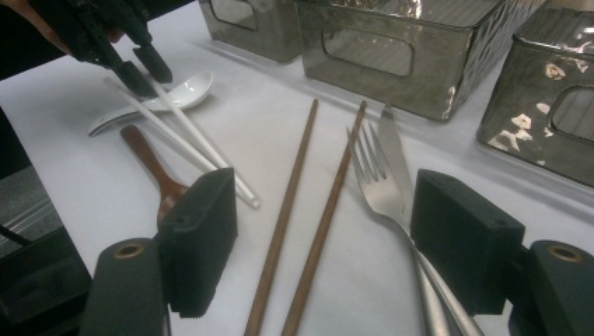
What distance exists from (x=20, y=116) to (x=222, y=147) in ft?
0.85

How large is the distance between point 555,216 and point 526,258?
0.15 meters

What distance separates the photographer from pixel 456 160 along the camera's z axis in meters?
0.21

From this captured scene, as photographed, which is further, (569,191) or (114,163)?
(114,163)

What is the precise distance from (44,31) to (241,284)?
0.842 ft

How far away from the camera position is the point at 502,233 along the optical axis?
67mm

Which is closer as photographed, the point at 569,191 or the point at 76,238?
the point at 569,191

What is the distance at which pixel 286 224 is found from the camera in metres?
0.20

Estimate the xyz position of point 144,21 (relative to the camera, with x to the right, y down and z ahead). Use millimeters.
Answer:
(-149, -145, 298)

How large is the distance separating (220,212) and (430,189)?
61 mm

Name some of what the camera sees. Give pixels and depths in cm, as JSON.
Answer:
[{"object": "knife", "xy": [392, 149], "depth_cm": 22.3}, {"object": "fork", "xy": [374, 177], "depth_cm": 20.3}]

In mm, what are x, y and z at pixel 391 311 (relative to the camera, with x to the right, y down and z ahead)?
(48, 73, 154)

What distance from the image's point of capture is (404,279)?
164mm

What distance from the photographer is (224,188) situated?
84 millimetres

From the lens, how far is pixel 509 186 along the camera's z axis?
19.4 centimetres

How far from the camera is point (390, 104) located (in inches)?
10.19

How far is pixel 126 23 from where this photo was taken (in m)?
0.28

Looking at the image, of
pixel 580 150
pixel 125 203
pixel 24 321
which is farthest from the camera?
pixel 24 321
